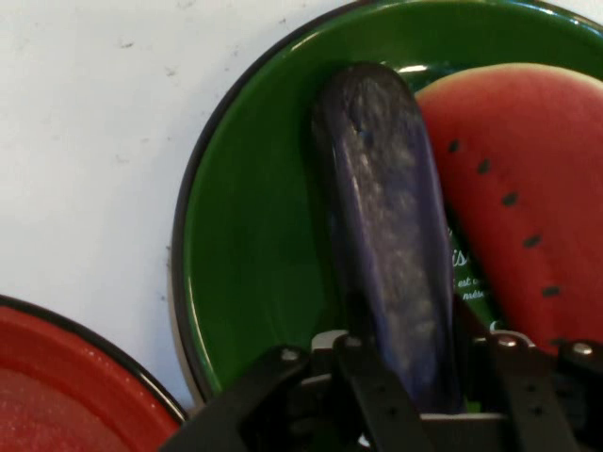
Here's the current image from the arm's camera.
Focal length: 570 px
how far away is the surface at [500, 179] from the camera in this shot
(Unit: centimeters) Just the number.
21.8
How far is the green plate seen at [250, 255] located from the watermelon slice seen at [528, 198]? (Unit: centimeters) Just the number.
10.9
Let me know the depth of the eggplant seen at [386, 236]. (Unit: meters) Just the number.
0.180
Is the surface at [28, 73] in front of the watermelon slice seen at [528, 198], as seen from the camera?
No.
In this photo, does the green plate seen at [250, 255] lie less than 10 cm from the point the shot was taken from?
No.
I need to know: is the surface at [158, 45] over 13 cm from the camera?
Yes.
